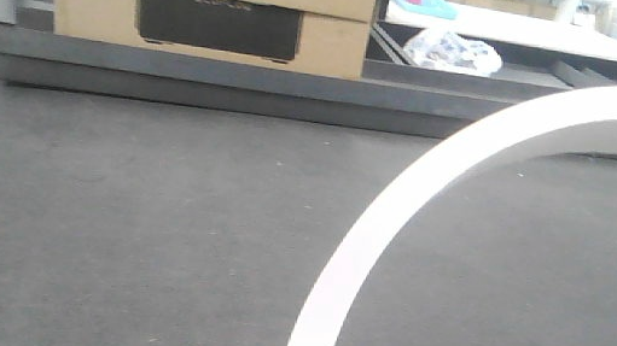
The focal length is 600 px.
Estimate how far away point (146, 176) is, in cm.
72.5
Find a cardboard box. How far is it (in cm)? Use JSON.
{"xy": [312, 34], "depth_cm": 92.7}
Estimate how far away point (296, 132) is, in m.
0.923
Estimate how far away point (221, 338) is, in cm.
50.8
